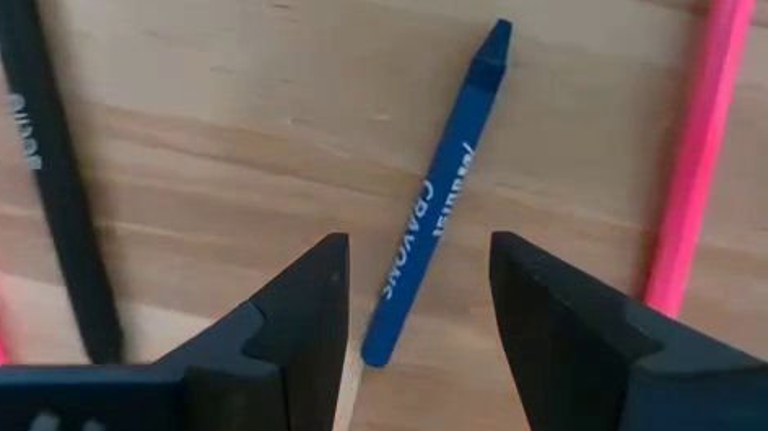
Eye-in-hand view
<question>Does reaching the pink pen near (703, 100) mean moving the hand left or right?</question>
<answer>Right.</answer>
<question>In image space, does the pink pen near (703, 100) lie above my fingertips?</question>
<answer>Yes.</answer>
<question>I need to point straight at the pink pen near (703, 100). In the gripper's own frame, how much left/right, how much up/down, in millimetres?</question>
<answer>60 millimetres right, then 29 millimetres up.</answer>
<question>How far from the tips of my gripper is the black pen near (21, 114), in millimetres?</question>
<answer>98 millimetres.</answer>
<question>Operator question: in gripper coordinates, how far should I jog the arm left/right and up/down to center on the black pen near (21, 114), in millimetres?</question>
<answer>92 millimetres left, then 24 millimetres up.</answer>
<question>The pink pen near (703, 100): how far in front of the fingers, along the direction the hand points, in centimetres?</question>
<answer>1.5 centimetres.</answer>
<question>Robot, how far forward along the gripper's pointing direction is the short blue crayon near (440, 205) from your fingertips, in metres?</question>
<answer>0.016 metres.</answer>
